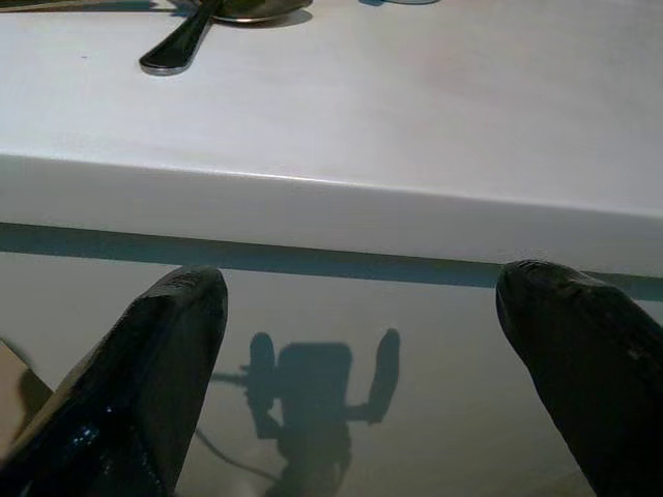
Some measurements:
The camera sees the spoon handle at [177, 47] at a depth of 20 cm.
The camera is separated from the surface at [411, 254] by 18 cm.
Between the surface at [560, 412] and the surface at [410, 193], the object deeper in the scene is the surface at [410, 193].
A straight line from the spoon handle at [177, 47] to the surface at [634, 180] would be 22 cm long.
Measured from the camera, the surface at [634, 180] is 17 cm away.
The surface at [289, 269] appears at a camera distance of 20 cm.
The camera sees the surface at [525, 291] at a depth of 9 cm.
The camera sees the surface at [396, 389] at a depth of 30 cm.
